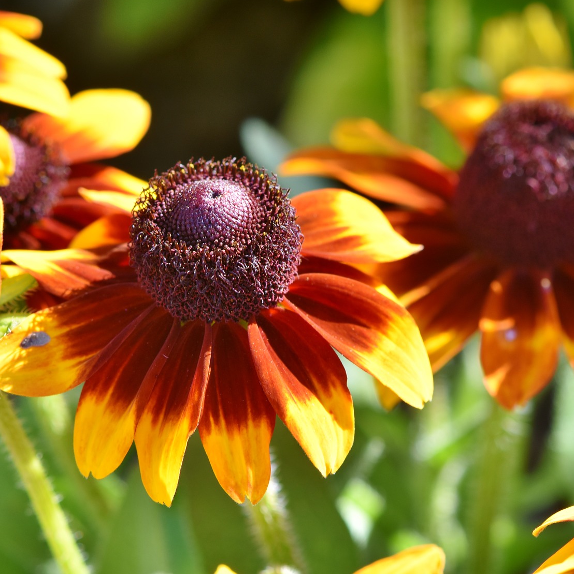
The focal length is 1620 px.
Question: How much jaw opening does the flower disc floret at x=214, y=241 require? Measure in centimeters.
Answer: Probably around 2.1cm.

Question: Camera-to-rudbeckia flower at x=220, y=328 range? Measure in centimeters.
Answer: Roughly 20.3cm from the viewpoint.

